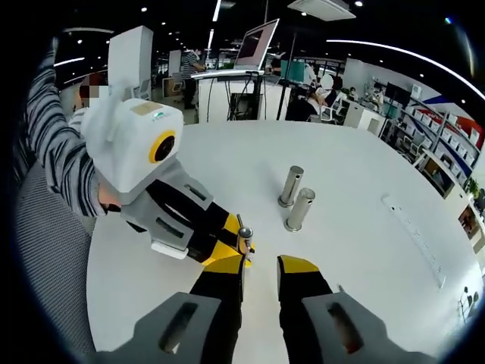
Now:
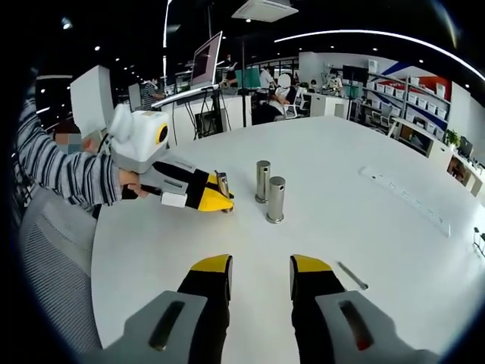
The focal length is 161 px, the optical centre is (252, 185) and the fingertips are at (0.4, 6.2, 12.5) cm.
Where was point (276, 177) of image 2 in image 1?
[307, 189]
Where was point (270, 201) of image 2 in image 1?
[293, 209]
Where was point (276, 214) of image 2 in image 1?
[295, 223]
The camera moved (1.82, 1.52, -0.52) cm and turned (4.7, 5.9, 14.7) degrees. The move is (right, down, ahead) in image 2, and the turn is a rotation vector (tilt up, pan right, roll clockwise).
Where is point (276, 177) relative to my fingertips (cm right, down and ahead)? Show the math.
Match in image 1: (307, 189)
Lens distortion: too large to triangulate
Depth by eye ≈ 19.3 cm
Right of the camera = (x - centre x) * depth / focal length = (276 - 252) * 19.3 / 161 = 2.9 cm
Down from the camera = (y - centre y) * depth / focal length = (177 - 185) * 19.3 / 161 = -1.0 cm
From the fingertips = (right, down, depth) - fingertips = (2.9, -1.0, 19.3) - (0.4, 6.2, 12.5) = (2.5, -7.2, 6.8) cm
Would closing now pinch that exact spot? no
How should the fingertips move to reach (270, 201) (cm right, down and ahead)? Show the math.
Match in image 1: (293, 209)
Lens distortion: too large to triangulate
Depth by eye ≈ 20.2 cm
Right of the camera = (x - centre x) * depth / focal length = (270 - 252) * 20.2 / 161 = 2.3 cm
Down from the camera = (y - centre y) * depth / focal length = (201 - 185) * 20.2 / 161 = 2.0 cm
From the fingertips = (right, down, depth) - fingertips = (2.3, 2.0, 20.2) - (0.4, 6.2, 12.5) = (1.9, -4.2, 7.7) cm
Would closing now pinch that exact spot? no
